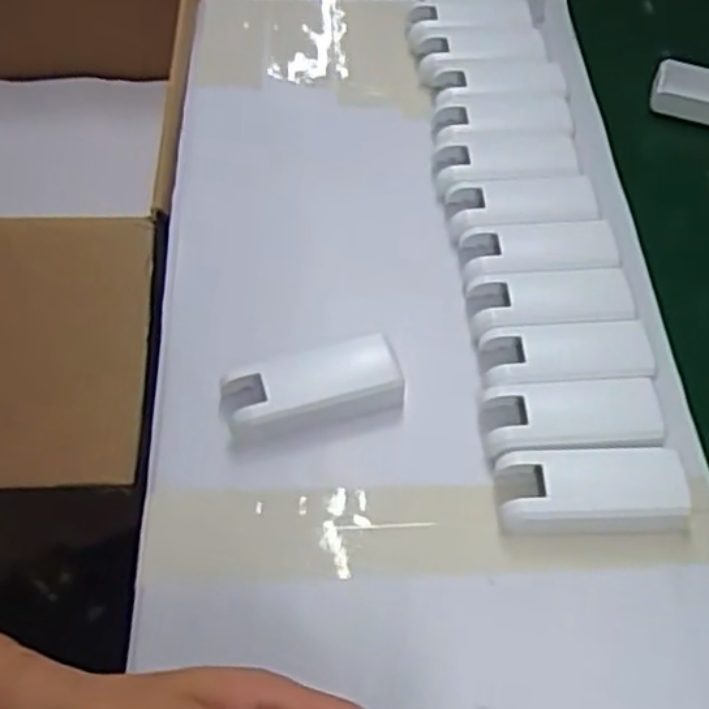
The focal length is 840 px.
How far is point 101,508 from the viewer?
705 millimetres

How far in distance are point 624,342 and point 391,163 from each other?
0.24m

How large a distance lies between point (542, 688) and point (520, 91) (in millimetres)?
447

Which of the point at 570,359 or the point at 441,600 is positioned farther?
the point at 570,359

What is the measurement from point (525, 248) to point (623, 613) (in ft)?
0.81

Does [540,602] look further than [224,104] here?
No

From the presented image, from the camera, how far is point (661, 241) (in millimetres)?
606

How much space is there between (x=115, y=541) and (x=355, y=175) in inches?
13.86

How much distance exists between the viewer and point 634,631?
45.1 centimetres

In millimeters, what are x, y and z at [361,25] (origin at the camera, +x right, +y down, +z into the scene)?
(7, -295, 742)

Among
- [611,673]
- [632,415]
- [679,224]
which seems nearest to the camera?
[611,673]

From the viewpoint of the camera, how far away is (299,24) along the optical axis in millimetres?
737

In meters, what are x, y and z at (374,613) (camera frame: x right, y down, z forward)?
(0.011, 0.142, 0.464)

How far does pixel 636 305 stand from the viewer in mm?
546

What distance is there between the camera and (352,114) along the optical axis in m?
0.68

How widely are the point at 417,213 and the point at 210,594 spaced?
0.33m

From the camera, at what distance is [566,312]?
54.3 cm

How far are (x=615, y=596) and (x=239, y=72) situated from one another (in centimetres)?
51.2

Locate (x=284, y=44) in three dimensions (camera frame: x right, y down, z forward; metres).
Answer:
(-0.061, -0.272, 0.729)

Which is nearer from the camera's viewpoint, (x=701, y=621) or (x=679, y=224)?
(x=701, y=621)

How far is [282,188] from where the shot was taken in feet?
2.17

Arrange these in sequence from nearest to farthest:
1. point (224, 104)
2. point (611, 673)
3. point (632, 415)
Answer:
1. point (611, 673)
2. point (632, 415)
3. point (224, 104)

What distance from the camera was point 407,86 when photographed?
0.71m
